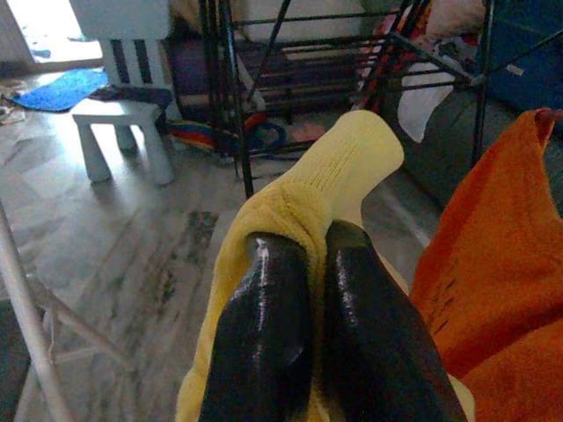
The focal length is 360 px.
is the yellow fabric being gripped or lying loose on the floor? being gripped
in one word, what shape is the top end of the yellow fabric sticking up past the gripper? rounded
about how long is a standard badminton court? a standard badminton court is about 13.4 metres long.
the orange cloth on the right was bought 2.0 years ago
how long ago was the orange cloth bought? the orange cloth was bought 2.0 years ago.
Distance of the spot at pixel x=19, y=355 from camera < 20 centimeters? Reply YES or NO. NO
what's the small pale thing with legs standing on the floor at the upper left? a small plastic chair
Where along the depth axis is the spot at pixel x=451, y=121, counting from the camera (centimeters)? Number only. 92.1
